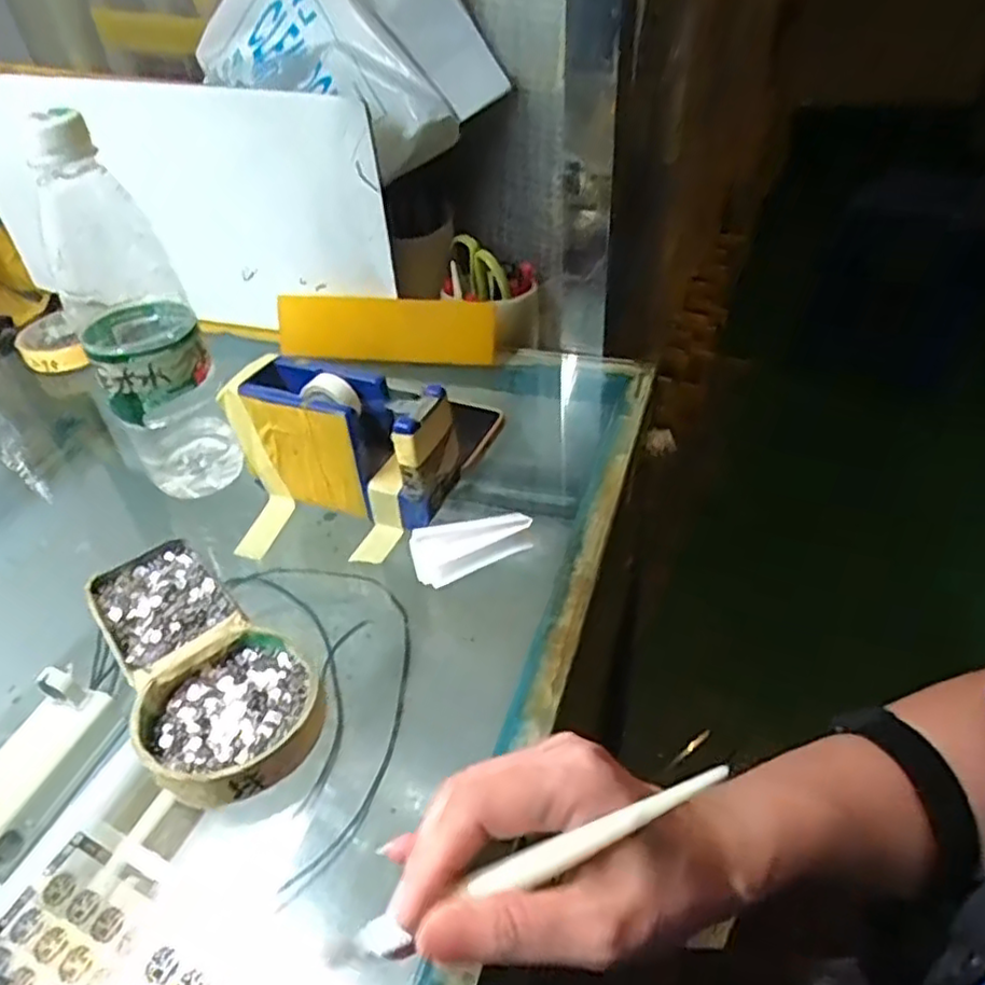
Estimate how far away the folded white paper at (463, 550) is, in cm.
40.0
